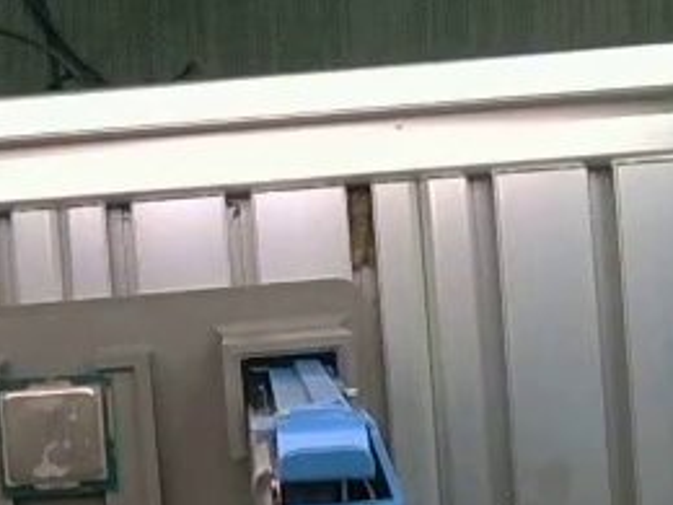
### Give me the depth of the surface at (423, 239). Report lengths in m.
Around 0.344 m.

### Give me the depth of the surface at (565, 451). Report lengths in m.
Around 0.347 m.

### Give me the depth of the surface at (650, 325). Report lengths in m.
Around 0.349 m.

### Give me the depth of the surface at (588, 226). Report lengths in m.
Around 0.347 m.

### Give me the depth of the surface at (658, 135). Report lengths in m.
Around 0.349 m.

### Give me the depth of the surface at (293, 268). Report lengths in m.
Around 0.338 m.

